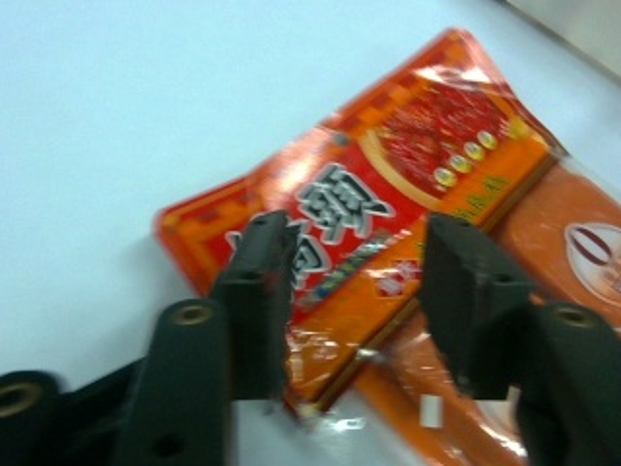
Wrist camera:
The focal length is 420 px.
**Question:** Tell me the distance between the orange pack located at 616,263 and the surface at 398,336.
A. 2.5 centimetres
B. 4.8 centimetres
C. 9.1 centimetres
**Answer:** C

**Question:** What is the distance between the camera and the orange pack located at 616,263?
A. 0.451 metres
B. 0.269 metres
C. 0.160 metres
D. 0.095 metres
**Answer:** C

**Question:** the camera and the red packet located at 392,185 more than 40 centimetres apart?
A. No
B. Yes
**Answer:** A

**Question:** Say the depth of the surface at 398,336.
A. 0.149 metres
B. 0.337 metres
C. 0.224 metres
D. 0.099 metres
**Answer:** A

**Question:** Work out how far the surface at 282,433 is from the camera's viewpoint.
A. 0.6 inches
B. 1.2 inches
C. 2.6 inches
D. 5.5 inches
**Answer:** D

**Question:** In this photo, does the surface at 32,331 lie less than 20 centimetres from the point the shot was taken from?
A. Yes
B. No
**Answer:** A

